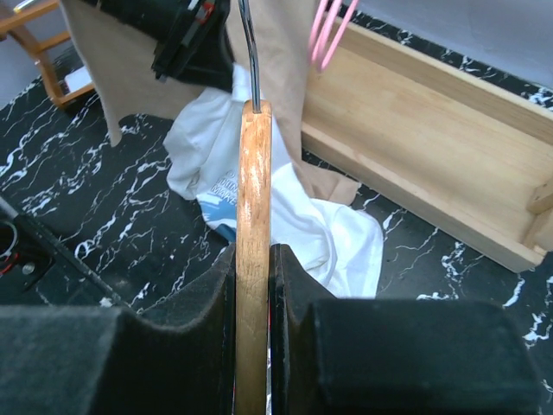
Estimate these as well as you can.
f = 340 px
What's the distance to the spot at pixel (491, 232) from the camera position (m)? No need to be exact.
Approximately 0.45 m.
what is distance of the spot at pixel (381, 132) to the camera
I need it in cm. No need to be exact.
Approximately 58 cm.
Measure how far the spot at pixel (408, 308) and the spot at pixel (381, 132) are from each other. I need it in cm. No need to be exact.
Approximately 59 cm.
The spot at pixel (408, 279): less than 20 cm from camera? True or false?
False.
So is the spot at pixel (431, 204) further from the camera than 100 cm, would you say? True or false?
False.
